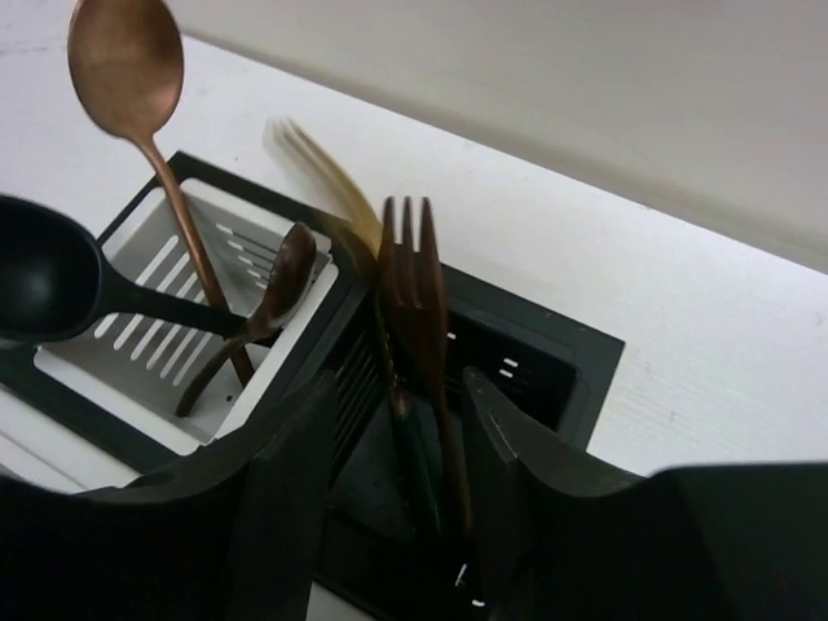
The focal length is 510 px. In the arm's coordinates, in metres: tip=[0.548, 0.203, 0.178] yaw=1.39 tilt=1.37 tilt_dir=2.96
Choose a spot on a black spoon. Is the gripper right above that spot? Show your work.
Black spoon: pixel (61, 285)
Where the gripper would land: (408, 442)
Gap right in the image ≈ -0.108 m
Gap up in the image ≈ 0.031 m
Image right, in the arm's axes = (cos(yaw), sin(yaw)) = (cos(1.39), sin(1.39)) = (0.180, 0.984)
Image up, in the arm's axes = (-sin(yaw), cos(yaw)) = (-0.984, 0.180)
Move = gap right · image right + gap up · image up = -0.108 · (0.180, 0.984) + 0.031 · (-0.984, 0.180) = (-0.050, -0.101) m
New position = tip + move = (0.548, 0.203) + (-0.050, -0.101) = (0.498, 0.102) m
Length of the move = √((-0.050)² + (-0.101)²) = 0.113 m
Lined up (within 0.02 m)? 0.113 ≥ 0.02, so no
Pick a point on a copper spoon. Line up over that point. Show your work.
Copper spoon: pixel (124, 51)
Where the gripper would land: (408, 442)
Gap right in the image ≈ -0.093 m
Gap up in the image ≈ 0.106 m
Image right, in the arm's axes = (cos(yaw), sin(yaw)) = (cos(1.39), sin(1.39)) = (0.180, 0.984)
Image up, in the arm's axes = (-sin(yaw), cos(yaw)) = (-0.984, 0.180)
Move = gap right · image right + gap up · image up = -0.093 · (0.180, 0.984) + 0.106 · (-0.984, 0.180) = (-0.121, -0.072) m
New position = tip + move = (0.548, 0.203) + (-0.121, -0.072) = (0.427, 0.131) m
Length of the move = √((-0.121)² + (-0.072)²) = 0.141 m
Lined up before the move (within 0.02 m)? 0.141 ≥ 0.02, so no
